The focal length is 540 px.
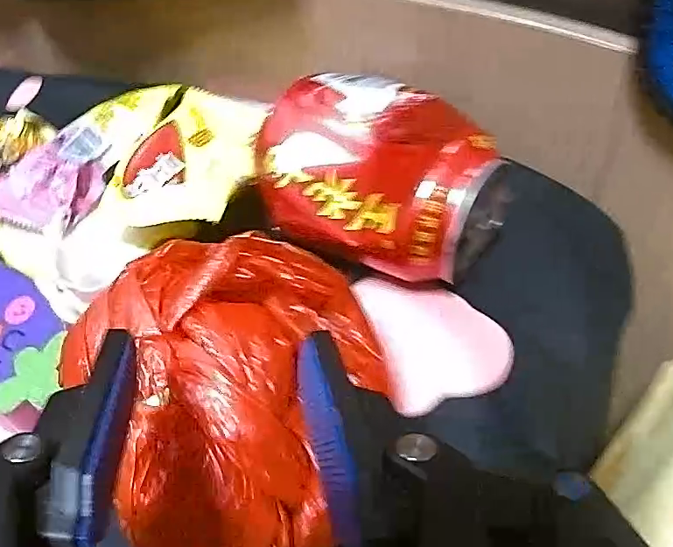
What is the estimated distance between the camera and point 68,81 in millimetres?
359

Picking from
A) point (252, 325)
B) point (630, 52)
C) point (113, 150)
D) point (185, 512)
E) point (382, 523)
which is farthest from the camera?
point (113, 150)

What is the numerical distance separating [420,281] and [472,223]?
0.100 ft

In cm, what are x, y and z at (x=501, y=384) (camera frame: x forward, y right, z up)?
(19.4, 6.3, -4.2)

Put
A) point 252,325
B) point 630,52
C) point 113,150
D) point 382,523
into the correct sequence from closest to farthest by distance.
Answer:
1. point 382,523
2. point 252,325
3. point 630,52
4. point 113,150

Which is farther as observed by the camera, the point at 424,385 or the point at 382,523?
the point at 424,385

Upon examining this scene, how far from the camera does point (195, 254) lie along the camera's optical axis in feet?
0.53

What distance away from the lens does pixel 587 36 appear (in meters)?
0.19

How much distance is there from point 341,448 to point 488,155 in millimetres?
141

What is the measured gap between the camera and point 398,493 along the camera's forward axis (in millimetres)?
80

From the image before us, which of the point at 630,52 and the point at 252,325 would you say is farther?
the point at 630,52

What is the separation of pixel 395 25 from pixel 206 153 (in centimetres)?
11.1

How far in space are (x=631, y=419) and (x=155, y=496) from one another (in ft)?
0.70

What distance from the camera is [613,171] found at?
224 millimetres

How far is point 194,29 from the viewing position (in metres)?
0.29

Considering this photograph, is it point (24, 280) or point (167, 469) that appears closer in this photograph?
point (167, 469)

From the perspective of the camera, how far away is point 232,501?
0.13 m

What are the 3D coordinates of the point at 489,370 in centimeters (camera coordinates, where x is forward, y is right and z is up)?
(19.7, 5.9, -3.7)

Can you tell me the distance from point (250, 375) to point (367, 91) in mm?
143

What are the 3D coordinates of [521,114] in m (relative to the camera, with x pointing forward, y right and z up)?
(0.230, 0.087, 0.069)

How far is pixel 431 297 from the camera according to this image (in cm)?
22.1

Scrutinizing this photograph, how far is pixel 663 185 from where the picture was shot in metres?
0.21

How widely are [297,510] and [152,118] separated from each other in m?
0.22
